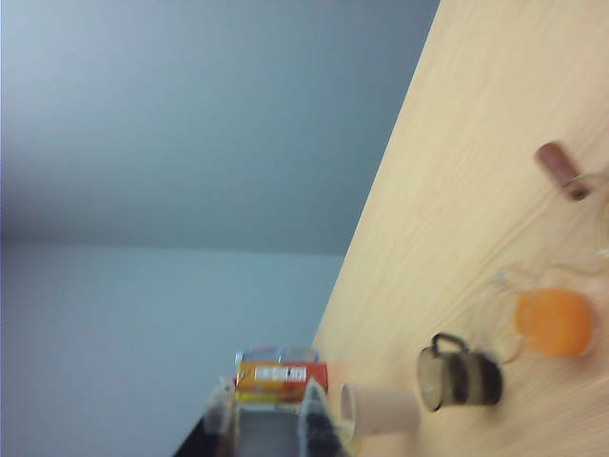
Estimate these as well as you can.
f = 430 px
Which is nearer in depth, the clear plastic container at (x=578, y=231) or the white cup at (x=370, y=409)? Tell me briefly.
Closer: the clear plastic container

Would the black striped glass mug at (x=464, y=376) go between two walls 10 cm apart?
Yes.

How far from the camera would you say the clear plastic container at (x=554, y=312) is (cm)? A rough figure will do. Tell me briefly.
About 30 cm.

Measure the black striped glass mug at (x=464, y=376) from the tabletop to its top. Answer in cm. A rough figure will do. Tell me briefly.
It stands 5 cm high.

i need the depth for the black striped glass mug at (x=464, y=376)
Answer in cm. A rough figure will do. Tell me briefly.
40 cm, roughly.

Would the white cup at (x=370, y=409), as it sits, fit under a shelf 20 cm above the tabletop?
Yes.

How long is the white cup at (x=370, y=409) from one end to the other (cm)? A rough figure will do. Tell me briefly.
I'd guess 11 cm.

